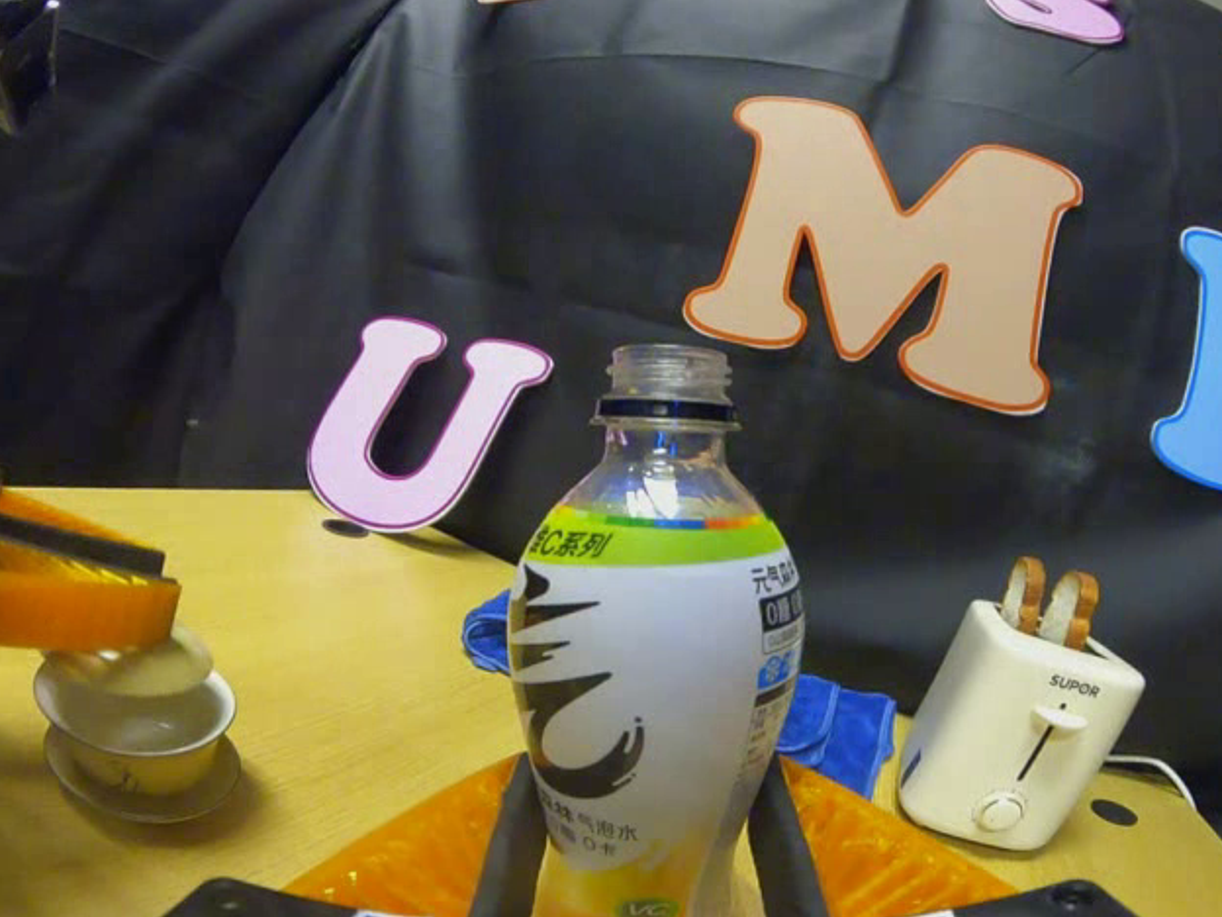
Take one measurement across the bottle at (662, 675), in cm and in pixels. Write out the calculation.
Physical span ≈ 5.6 cm
Edges: (510, 675), (798, 675)
Apparent span = 798 − 510 = 288 px
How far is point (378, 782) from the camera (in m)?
0.28
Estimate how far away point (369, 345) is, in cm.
80.8
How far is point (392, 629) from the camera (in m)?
0.49
